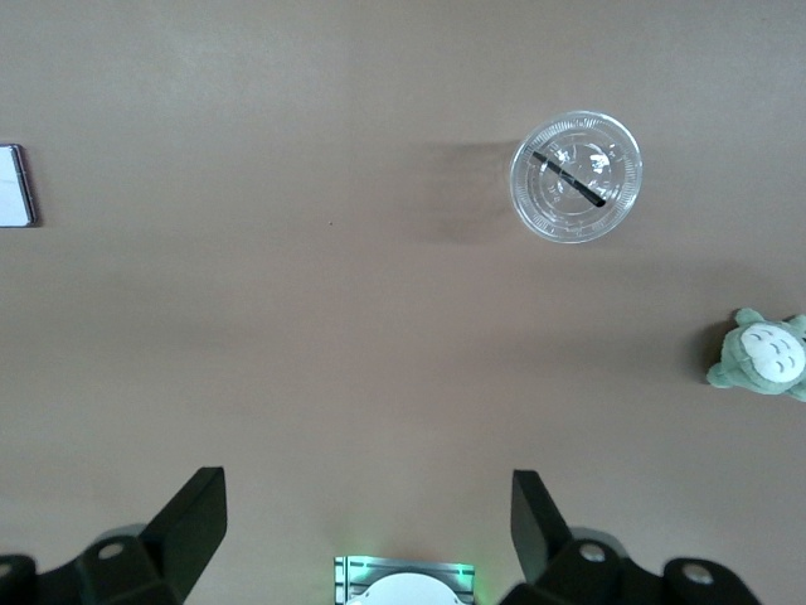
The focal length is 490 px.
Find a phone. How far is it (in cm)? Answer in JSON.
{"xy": [13, 185], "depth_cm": 51.8}
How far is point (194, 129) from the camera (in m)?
0.51
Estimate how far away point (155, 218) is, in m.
0.54
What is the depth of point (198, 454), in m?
0.64
